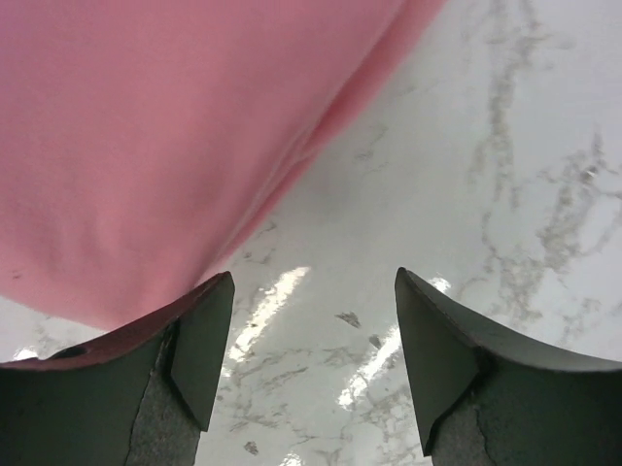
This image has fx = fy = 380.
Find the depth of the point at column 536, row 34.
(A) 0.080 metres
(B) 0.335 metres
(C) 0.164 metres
C
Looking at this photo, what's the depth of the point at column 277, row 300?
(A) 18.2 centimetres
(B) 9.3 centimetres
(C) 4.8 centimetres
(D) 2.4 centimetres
A
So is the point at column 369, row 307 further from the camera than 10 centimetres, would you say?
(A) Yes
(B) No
A
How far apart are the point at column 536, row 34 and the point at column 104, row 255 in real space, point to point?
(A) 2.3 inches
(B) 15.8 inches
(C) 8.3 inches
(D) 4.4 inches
C
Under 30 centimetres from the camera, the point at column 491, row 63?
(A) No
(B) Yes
B
